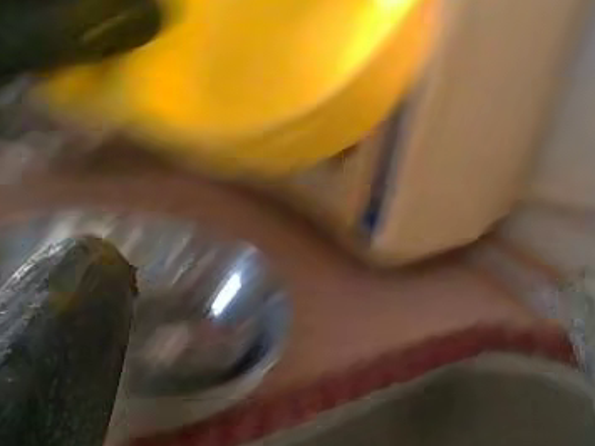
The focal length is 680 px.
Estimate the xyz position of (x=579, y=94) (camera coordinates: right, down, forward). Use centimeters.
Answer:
(19.4, -8.8, 46.3)

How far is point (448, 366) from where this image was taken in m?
0.38

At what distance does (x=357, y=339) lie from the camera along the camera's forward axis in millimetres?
369

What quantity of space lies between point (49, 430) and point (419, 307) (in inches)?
14.04

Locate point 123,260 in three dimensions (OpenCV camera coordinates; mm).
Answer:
(-25, 5, 95)

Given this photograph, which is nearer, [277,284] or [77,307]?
[77,307]

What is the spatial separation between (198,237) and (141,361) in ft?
0.28

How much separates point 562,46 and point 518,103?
0.06 m

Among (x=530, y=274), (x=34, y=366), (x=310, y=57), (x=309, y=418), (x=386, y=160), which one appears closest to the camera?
(x=34, y=366)

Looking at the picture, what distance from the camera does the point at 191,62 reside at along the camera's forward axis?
261mm

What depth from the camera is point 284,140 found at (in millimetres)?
218

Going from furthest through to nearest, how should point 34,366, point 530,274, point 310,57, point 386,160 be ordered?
point 530,274 > point 386,160 > point 310,57 > point 34,366

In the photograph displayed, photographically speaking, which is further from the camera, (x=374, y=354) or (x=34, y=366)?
(x=374, y=354)

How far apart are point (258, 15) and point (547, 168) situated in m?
0.30

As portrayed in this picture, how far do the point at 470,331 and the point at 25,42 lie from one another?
0.954 ft

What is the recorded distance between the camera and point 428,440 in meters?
0.39

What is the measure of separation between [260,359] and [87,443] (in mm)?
217

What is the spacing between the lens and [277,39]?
10.04 inches

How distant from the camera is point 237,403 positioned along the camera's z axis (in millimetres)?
299

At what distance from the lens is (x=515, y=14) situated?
0.38 meters

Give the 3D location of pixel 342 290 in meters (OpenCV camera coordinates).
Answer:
(0.027, 0.042, 0.410)

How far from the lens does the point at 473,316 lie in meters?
0.41

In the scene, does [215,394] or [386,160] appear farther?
[386,160]
